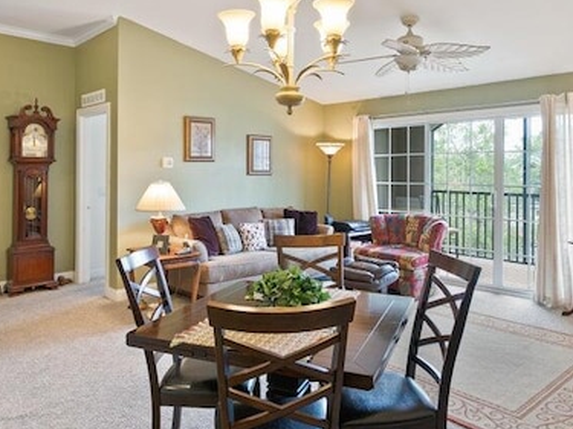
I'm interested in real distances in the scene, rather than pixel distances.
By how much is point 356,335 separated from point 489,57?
3.86m

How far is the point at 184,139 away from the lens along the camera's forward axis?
5548 mm

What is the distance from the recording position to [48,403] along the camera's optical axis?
9.59ft

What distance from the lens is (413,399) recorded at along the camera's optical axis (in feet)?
6.51

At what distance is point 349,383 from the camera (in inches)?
62.9

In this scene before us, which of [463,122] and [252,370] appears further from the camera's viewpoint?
[463,122]

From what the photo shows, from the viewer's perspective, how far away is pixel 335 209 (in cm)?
725

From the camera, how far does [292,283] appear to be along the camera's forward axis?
2.05m

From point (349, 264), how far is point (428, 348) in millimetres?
1254

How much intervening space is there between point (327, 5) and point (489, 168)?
13.6 feet

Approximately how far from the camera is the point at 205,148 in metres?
5.75

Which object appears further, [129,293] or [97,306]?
[97,306]

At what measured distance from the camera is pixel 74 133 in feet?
18.9

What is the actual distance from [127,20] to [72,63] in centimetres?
128

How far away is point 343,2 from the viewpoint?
7.15ft

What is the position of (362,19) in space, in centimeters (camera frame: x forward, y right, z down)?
(415, 69, -177)

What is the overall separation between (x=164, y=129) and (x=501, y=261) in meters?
4.19

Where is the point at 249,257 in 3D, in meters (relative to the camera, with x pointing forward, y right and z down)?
(5.17, -0.39, 0.44)

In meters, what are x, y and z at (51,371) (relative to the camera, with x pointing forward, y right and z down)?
(3.37, -1.61, 1.07)

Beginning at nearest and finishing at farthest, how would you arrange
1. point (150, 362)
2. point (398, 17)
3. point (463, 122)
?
point (150, 362)
point (398, 17)
point (463, 122)

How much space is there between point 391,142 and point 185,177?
292 cm

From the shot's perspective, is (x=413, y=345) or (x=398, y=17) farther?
(x=398, y=17)

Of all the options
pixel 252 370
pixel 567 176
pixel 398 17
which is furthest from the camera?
pixel 567 176
